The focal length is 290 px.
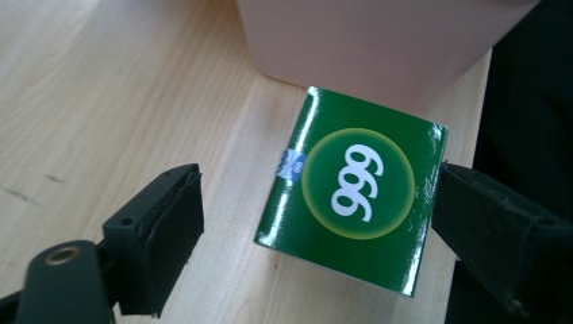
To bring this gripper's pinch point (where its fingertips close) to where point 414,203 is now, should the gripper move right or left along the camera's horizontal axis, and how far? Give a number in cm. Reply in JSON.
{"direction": "right", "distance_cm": 4.9}

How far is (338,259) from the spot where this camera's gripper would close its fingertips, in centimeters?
4.2

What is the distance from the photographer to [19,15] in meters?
0.266

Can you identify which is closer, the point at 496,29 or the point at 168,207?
the point at 168,207

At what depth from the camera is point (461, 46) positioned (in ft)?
0.493

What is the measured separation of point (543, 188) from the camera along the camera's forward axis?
221 millimetres

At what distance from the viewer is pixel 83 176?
0.724 feet

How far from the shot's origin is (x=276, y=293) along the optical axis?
194 mm

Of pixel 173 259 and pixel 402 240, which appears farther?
pixel 402 240

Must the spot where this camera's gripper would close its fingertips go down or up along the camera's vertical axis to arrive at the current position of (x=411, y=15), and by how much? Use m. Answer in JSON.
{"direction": "up", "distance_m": 0.079}

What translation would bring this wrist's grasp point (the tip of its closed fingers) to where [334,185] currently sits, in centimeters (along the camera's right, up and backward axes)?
(1.3, -0.5, -2.6)

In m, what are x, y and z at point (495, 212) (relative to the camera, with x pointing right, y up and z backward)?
(0.051, -0.013, -0.071)

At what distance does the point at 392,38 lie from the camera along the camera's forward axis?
0.161 metres

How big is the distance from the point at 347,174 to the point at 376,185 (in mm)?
14

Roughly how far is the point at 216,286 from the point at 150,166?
10.1 cm

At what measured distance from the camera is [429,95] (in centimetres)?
19.4

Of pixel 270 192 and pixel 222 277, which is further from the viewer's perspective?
pixel 222 277

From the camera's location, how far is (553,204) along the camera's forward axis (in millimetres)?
217

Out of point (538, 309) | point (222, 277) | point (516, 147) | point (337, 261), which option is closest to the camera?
point (538, 309)

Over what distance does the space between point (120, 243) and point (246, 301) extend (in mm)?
151

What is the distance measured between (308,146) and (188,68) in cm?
15.5

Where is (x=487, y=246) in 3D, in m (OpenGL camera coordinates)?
(0.051, -0.022, -0.074)

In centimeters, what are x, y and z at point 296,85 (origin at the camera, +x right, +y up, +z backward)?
(0.9, 6.2, -23.9)

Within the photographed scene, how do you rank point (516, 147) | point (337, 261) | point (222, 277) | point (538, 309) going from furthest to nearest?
point (516, 147) > point (222, 277) > point (337, 261) > point (538, 309)

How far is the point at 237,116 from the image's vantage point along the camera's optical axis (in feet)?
0.761

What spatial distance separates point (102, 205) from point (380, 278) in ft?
0.648
